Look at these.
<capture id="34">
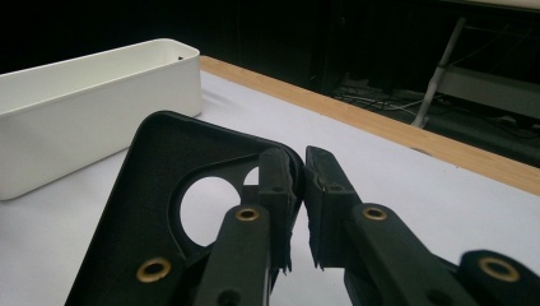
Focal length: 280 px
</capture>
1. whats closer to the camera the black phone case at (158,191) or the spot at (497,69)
Comparing how far the black phone case at (158,191) and the spot at (497,69) are from the camera, the nearer is the black phone case at (158,191).
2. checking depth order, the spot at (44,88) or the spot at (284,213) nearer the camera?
The nearer to the camera, of the spot at (44,88) and the spot at (284,213), is the spot at (284,213).
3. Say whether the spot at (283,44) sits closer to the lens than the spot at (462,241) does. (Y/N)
N.
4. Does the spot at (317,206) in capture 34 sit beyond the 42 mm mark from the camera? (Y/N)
Y.
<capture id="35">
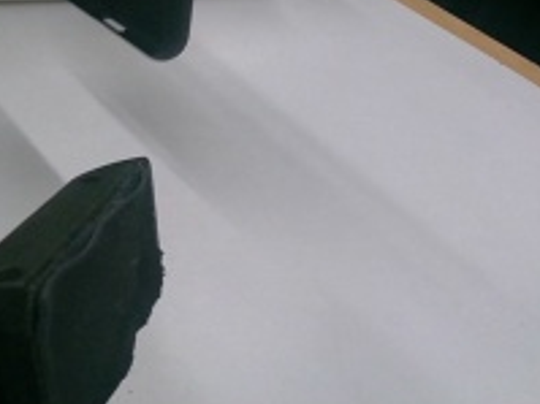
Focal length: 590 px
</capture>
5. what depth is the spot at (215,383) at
The distance between the lens and the spot at (215,383) is 191 mm.
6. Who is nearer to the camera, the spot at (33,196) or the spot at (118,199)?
Between the spot at (118,199) and the spot at (33,196), the nearer to the camera turns out to be the spot at (118,199).
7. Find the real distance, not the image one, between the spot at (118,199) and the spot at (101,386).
Going straight from the spot at (118,199) to the spot at (101,386) covers 25 mm.
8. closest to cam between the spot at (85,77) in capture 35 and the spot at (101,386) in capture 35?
Measured from the camera, the closer of the spot at (85,77) in capture 35 and the spot at (101,386) in capture 35 is the spot at (101,386) in capture 35.
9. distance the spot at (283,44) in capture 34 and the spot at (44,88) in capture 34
A straight line from the spot at (283,44) in capture 34 to the spot at (44,88) in capture 34 would be 1412 mm long.
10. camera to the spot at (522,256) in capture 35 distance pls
Measured from the camera, the spot at (522,256) in capture 35 is 271 mm away.
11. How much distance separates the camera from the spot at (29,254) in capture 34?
The image puts the spot at (29,254) in capture 34 at a depth of 242 mm.
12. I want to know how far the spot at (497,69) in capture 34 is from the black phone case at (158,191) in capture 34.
The Euclidean distance from the spot at (497,69) in capture 34 to the black phone case at (158,191) in capture 34 measures 1955 mm.
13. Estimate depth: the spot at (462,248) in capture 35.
The spot at (462,248) in capture 35 is at a depth of 266 mm.
